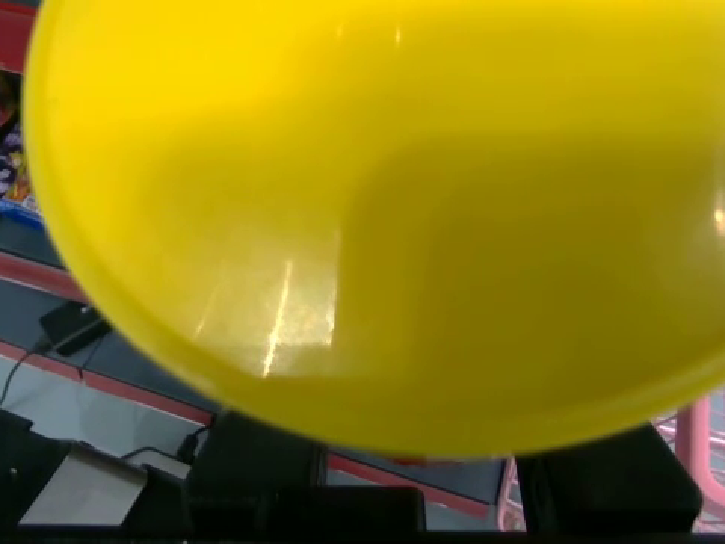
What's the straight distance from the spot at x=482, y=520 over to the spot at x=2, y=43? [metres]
About 0.989 m.

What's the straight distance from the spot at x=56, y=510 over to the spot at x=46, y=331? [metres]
About 0.964 m.

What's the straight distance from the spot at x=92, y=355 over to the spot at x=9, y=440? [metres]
About 0.846 m.

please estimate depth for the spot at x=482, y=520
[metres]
About 0.937 m.

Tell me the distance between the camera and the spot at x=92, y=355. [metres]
About 1.065 m.

